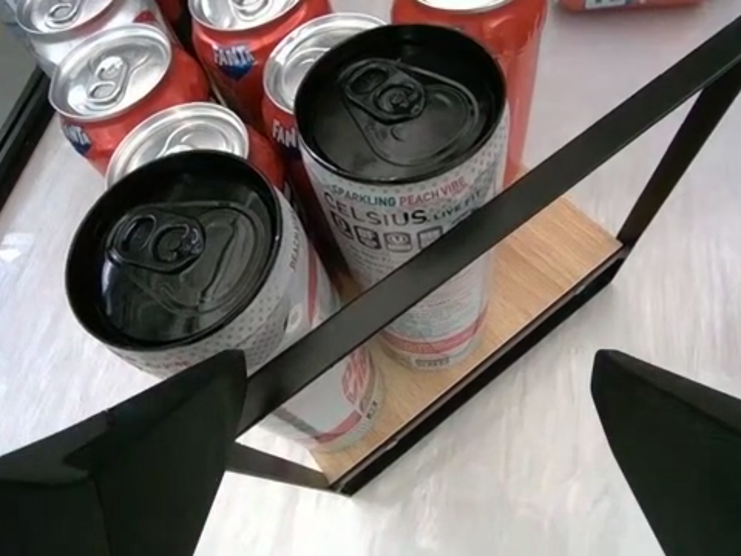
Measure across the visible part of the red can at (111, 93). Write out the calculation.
Actual size ≈ 5.8 cm
Edge pixels: (62, 129), (177, 48)
Apparent size = √((177 - 62)² + (129 - 48)²) = 141 px
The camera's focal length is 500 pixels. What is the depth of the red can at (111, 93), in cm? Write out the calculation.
Depth = focal length · actual size / apparent size = 500 · 5.8 / 141 = 20.6 cm
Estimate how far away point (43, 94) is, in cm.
45.1
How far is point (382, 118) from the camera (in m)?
0.128
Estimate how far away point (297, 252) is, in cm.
12.3
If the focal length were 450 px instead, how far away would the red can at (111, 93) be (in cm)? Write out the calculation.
Depth = focal length · actual size / apparent size = 450 · 5.8 / 141 = 18.5 cm
